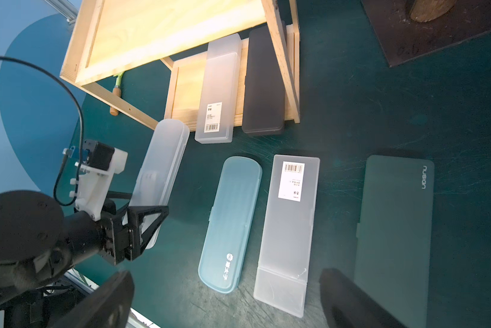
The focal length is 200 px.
**Question:** Which is closer to the end-of-arm tool, the dark base plate at (432, 33) or the frosted barcode case at (216, 93)?
(A) the dark base plate (B) the frosted barcode case
**Answer:** (B)

**Question:** Does the black case at (264, 87) lie closer than 60 cm to the tips of the claw?
(A) No (B) Yes
**Answer:** (B)

